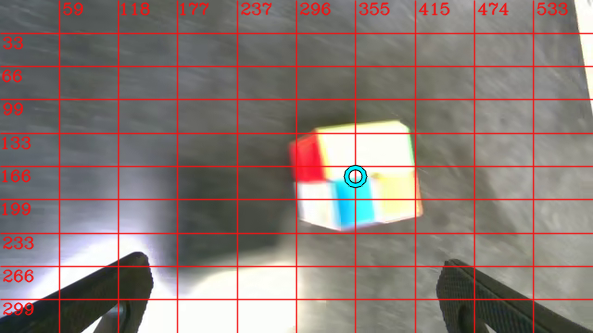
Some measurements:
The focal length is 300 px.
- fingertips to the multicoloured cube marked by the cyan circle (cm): 7.0
